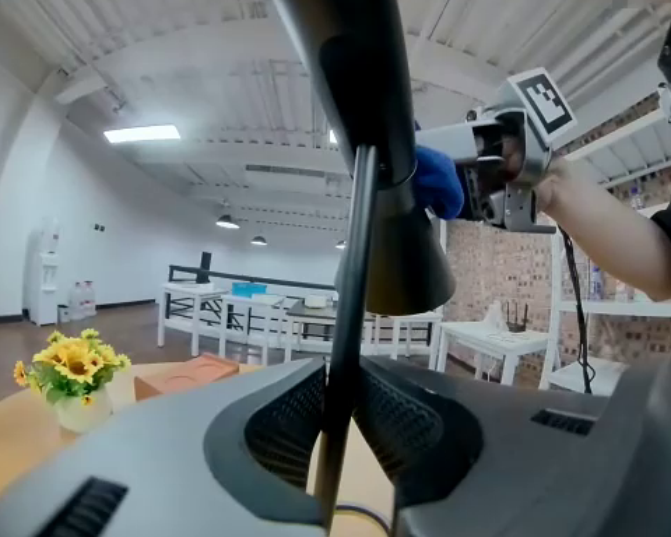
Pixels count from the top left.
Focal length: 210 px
Of the spot at (256, 112) and the shade at (366, 113), the one sitting further away is the spot at (256, 112).
Measured in 3D, the distance from the spot at (302, 169) to the shade at (366, 113) is 11.7 feet.
The spot at (302, 169) lies at roughly 10.6 feet from the camera.
The direct distance between the spot at (218, 246) and the spot at (471, 271) works out to 16.6 feet.
The scene depth at the spot at (218, 246) is 15.0 feet.
